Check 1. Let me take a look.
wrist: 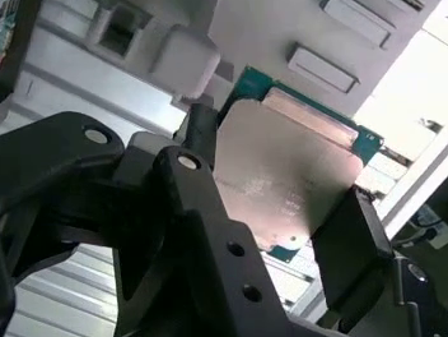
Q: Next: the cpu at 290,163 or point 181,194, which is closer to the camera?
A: Point 181,194.
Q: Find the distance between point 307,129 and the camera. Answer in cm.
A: 13.6 cm.
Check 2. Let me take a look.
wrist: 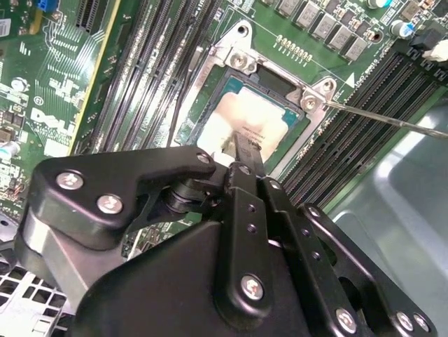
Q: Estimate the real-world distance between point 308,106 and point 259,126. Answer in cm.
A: 2.9 cm.
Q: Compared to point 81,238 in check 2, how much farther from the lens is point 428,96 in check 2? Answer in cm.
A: 9.1 cm.
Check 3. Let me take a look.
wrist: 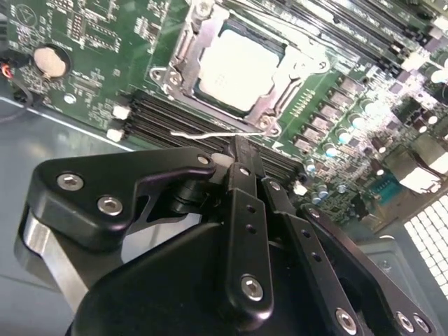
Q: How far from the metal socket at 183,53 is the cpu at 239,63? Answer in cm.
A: 3.6 cm.
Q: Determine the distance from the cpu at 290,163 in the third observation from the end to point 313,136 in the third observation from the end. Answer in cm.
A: 1.0 cm.
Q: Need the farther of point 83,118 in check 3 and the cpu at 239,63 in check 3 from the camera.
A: Point 83,118 in check 3.
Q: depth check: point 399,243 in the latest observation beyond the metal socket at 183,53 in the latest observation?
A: Yes.
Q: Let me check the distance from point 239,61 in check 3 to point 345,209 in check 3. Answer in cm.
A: 17.3 cm.
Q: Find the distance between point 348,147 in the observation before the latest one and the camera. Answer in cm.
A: 17.5 cm.
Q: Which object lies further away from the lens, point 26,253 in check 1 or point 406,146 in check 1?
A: Point 406,146 in check 1.
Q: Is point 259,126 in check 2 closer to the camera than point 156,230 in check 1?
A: No.
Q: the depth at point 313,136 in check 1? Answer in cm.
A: 13.7 cm.
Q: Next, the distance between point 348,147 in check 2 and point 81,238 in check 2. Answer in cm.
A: 16.1 cm.
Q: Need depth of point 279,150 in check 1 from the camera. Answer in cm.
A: 14.0 cm.
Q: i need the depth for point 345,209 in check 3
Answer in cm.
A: 26.0 cm.
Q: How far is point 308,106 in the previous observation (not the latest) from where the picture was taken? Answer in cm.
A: 15.6 cm.
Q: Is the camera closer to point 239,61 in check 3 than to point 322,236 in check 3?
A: No.
